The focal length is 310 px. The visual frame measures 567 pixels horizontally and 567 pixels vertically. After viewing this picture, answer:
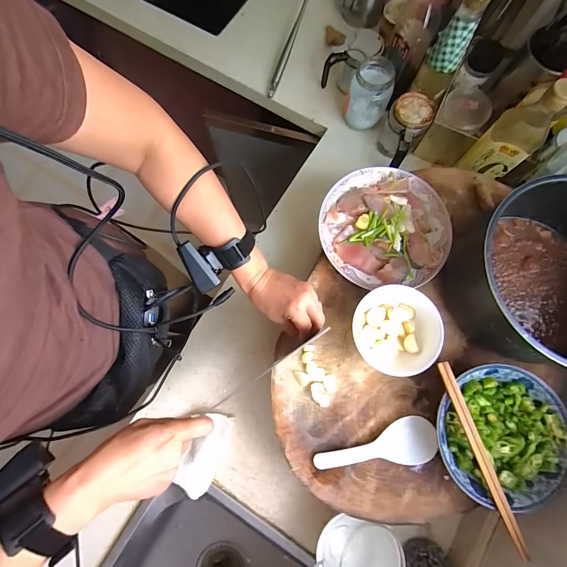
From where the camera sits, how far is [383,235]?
0.481m

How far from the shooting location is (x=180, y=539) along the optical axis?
68.2 cm

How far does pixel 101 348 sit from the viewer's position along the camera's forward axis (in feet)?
1.275

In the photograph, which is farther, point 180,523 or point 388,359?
point 180,523

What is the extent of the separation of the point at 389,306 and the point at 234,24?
0.762 meters

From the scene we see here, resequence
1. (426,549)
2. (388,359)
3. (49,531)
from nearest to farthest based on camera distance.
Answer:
1. (49,531)
2. (388,359)
3. (426,549)

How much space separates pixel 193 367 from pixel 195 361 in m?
0.012

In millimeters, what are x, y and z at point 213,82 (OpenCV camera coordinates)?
(-166, -475, 730)

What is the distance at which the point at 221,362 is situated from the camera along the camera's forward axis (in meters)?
0.569

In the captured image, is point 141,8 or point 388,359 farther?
point 141,8

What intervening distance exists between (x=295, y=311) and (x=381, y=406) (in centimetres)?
20.4

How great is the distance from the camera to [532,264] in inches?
18.60

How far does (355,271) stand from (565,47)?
1.576 feet

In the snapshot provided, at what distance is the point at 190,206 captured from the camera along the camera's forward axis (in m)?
0.367

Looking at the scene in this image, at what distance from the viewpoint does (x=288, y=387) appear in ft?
1.537

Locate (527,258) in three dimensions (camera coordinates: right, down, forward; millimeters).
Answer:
(366, -38, 474)

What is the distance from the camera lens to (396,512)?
1.445 feet

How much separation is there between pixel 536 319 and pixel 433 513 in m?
0.309

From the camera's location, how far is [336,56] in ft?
1.968

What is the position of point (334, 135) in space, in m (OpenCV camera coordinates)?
(0.109, -0.320, 0.672)

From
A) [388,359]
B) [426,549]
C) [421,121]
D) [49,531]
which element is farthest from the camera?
[421,121]

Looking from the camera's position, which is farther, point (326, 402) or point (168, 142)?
point (326, 402)

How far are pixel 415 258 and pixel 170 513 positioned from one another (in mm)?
724
